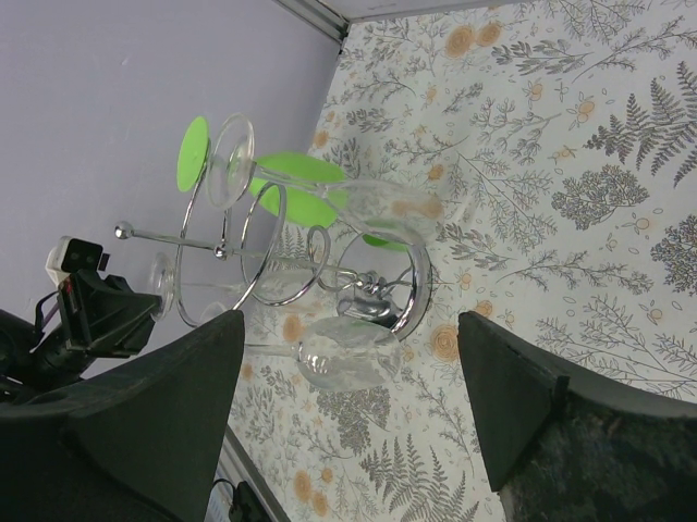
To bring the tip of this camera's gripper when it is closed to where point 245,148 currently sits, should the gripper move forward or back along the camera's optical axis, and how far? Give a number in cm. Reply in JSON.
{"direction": "forward", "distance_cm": 14.4}

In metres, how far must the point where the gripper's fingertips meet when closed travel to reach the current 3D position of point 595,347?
0.29

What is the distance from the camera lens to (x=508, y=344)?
10.7 centimetres

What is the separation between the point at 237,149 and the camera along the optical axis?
30.3cm

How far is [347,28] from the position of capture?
28.03 inches

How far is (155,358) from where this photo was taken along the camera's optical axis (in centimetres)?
9.8

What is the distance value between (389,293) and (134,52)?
474 millimetres

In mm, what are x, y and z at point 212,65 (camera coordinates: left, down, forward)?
(210, -302, 638)

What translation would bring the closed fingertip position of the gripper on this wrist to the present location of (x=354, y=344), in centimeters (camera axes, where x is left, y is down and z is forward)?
(-0.3, 5.3, 24.0)

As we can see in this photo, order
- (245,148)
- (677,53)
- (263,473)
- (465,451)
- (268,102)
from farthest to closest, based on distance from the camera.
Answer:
(268,102)
(263,473)
(465,451)
(677,53)
(245,148)

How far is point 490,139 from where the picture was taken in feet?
1.49

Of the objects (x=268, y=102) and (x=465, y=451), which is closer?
(x=465, y=451)

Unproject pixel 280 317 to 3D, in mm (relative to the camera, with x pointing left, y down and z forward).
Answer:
(115, 82, 685)

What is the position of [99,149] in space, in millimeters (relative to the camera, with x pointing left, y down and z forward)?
(352, -162, 588)

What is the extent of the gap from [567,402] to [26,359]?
0.55m

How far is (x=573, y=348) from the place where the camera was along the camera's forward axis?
361 mm

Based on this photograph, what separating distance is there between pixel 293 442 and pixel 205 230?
0.37 m

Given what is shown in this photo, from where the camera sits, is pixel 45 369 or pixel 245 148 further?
pixel 45 369

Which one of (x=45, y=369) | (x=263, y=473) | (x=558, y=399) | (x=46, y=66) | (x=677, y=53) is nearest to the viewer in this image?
(x=558, y=399)

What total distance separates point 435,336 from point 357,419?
6.04 inches

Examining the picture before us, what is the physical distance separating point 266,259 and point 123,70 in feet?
1.42

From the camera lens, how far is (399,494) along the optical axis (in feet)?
1.52

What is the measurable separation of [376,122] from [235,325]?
51.0 centimetres

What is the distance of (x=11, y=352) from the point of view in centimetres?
44.4

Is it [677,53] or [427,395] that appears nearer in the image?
[677,53]

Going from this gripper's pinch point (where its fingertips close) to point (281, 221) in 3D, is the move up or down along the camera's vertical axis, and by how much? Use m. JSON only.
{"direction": "up", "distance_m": 0.055}

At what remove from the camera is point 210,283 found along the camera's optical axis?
2.452 feet
